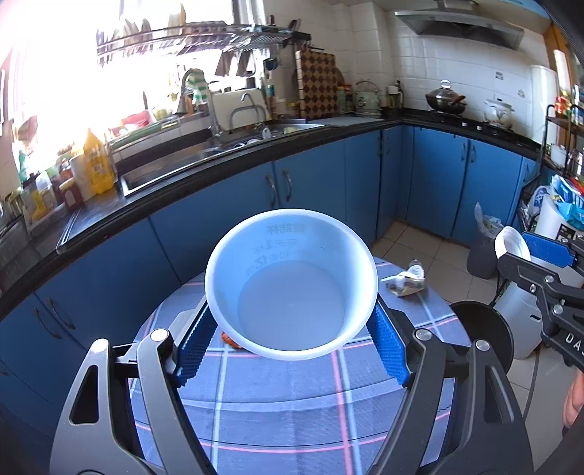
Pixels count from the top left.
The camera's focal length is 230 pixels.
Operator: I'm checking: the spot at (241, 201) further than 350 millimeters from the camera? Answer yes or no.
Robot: Yes
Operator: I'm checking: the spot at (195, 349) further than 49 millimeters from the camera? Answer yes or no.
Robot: Yes
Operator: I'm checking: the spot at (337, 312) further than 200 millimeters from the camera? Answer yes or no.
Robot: No
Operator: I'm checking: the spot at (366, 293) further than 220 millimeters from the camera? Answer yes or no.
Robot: No
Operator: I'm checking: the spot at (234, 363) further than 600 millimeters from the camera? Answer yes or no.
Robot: No
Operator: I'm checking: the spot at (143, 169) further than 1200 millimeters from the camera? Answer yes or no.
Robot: No
